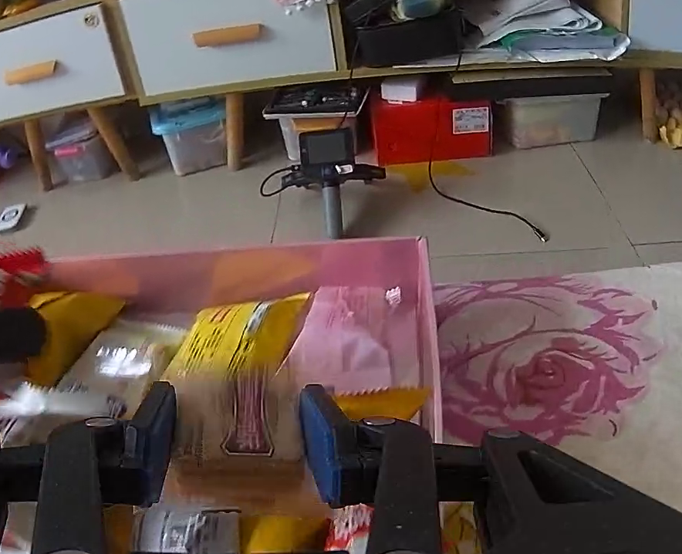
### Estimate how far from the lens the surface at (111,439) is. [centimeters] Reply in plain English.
8.9 centimetres, roughly.

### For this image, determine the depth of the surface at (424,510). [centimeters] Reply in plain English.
Close to 7.1 centimetres.

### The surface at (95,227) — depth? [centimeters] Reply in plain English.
Somewhere near 100.2 centimetres.

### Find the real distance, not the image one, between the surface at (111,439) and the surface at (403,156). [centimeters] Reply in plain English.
I get 99.3 centimetres.

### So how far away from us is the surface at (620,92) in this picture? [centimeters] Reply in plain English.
113.5 centimetres.

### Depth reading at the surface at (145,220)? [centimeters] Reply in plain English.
About 100.3 centimetres from the camera.

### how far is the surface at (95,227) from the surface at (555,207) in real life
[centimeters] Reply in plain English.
Around 82.8 centimetres.

